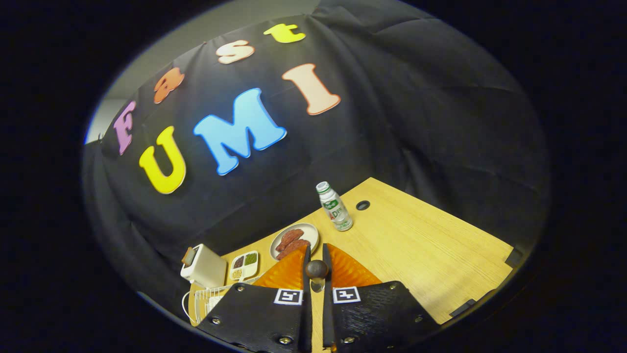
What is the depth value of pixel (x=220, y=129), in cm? 54.1 centimeters
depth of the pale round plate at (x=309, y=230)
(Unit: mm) 572 millimeters
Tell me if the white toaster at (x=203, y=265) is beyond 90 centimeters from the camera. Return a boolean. false
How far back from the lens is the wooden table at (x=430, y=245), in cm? 28.6 centimeters
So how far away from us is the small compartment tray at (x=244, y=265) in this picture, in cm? 51.1 centimeters
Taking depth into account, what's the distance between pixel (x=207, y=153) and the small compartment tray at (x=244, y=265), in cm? 55.0 centimeters
